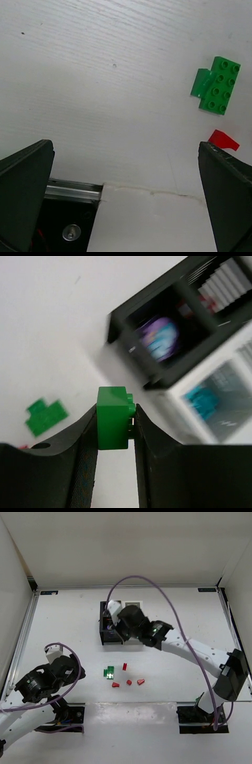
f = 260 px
Q1. Euclidean distance, fingertips → the flat green lego at column 217, row 84?
A1. About 19.4 cm

